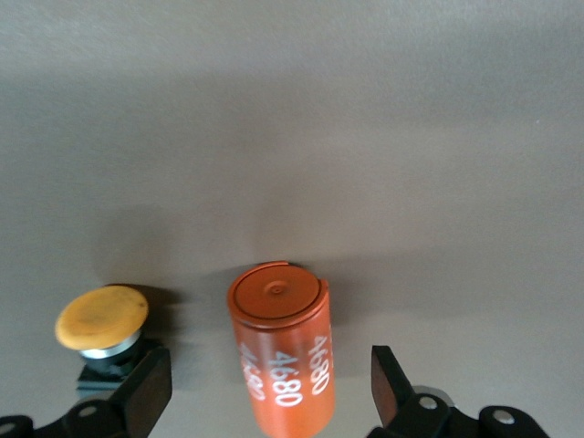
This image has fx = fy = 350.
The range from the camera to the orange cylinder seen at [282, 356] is 15 centimetres.
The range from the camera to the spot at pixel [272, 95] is 14 centimetres.
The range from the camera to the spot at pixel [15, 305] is 19 centimetres.
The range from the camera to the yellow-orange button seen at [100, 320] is 16 centimetres.
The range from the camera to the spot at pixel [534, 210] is 16 centimetres.
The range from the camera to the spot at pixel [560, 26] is 13 centimetres.
